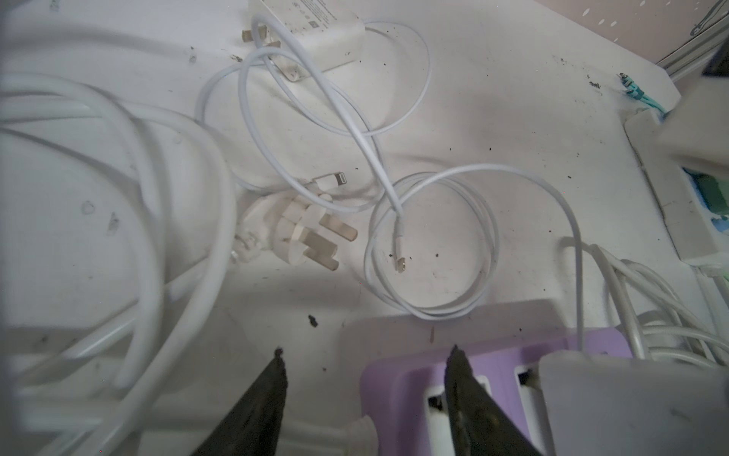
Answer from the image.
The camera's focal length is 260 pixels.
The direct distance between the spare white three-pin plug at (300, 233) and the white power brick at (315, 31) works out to 118 millimeters.
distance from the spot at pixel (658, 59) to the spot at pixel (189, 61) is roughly 892 millimeters
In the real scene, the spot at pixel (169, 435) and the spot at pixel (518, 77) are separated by 381 millimeters, point to point.
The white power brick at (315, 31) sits 151 millimeters from the camera.
